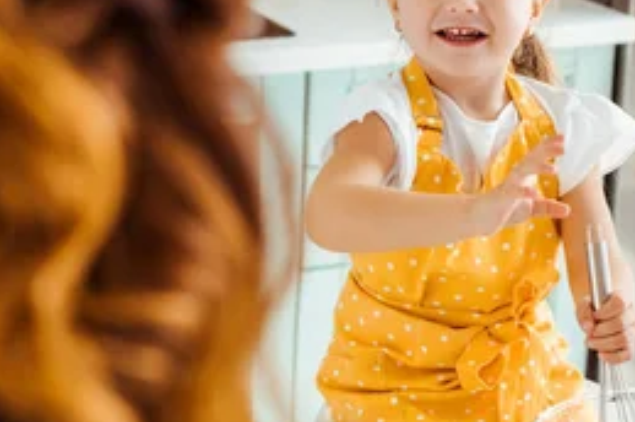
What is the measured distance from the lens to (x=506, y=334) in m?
1.97

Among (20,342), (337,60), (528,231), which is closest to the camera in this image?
(20,342)

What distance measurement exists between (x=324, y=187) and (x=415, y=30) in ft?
0.69

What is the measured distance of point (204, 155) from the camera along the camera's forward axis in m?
0.62

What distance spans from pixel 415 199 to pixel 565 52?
112cm

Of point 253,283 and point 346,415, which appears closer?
point 253,283

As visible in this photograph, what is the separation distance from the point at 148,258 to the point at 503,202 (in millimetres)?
1040

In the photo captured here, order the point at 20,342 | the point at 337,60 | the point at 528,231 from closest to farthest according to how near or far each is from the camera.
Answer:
1. the point at 20,342
2. the point at 528,231
3. the point at 337,60

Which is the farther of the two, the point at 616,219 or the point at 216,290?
the point at 616,219

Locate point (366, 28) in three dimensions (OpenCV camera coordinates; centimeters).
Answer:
(8, -29, 264)

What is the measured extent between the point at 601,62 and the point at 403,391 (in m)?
1.09

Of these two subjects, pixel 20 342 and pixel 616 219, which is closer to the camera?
pixel 20 342

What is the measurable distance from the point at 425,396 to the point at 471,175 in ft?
0.87

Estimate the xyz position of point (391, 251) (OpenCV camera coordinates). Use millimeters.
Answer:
(82, 45, 1886)

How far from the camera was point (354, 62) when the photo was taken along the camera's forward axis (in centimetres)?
256

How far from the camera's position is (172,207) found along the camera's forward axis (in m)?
0.62

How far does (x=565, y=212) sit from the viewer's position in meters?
1.62

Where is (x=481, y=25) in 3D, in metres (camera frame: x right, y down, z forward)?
(0.19, -0.21, 1.90)

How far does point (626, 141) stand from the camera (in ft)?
6.56

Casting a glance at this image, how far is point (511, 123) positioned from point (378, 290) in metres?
0.25

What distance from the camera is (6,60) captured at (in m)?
0.55

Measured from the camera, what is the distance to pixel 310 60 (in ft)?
8.29

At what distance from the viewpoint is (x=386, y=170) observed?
75.7 inches
